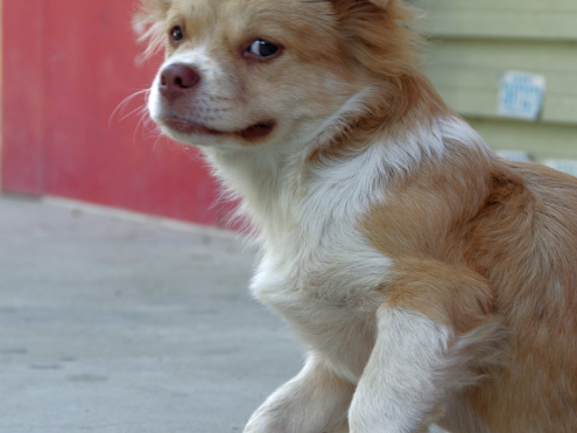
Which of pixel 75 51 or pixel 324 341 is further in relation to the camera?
pixel 75 51

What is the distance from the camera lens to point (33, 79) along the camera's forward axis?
332 inches

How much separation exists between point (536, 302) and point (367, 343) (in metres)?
0.39

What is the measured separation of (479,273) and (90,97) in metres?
5.55

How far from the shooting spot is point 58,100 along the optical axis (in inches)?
324

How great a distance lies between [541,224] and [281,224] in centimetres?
59

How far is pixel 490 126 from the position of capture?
6.58 meters

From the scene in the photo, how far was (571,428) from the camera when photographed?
2.67m

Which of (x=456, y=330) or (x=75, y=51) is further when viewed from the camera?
(x=75, y=51)

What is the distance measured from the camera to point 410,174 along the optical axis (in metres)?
2.77

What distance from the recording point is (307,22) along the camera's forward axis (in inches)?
114

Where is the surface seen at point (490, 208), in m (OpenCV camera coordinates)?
(0.44, -0.02, 2.79)

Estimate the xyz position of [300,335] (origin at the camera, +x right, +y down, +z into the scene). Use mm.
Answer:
(27, 270, 2925)

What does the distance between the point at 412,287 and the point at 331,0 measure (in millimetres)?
735

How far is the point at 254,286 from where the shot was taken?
296 centimetres

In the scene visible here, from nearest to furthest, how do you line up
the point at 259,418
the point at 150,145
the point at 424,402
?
the point at 424,402, the point at 259,418, the point at 150,145

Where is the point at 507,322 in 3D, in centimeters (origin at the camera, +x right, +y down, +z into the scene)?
(46, 22, 268)

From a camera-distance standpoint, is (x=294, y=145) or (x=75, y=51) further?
(x=75, y=51)

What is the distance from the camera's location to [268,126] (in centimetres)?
289

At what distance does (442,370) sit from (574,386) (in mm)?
303

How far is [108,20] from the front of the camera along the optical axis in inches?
303

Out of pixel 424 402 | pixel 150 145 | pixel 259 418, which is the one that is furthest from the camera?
pixel 150 145

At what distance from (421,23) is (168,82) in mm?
675
